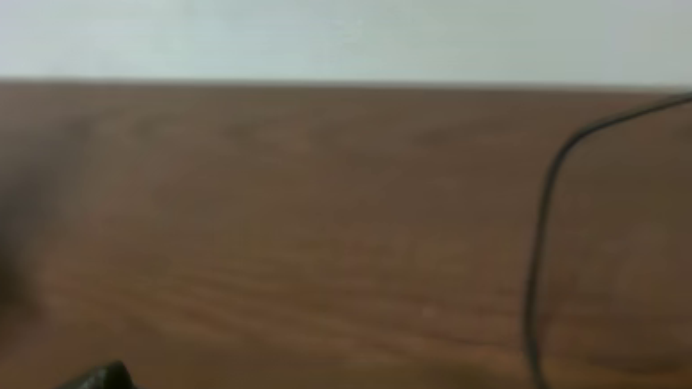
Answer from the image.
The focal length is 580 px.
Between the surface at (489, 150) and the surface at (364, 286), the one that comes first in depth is the surface at (364, 286).
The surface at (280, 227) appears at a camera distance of 455 mm.
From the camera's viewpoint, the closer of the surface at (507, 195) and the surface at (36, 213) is the surface at (507, 195).
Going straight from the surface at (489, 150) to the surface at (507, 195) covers 63 mm.
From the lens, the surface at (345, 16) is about 590 mm away.
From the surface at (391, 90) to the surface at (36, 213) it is 346 mm.
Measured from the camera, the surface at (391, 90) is 606 mm away.
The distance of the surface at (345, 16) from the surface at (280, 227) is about 250 mm.
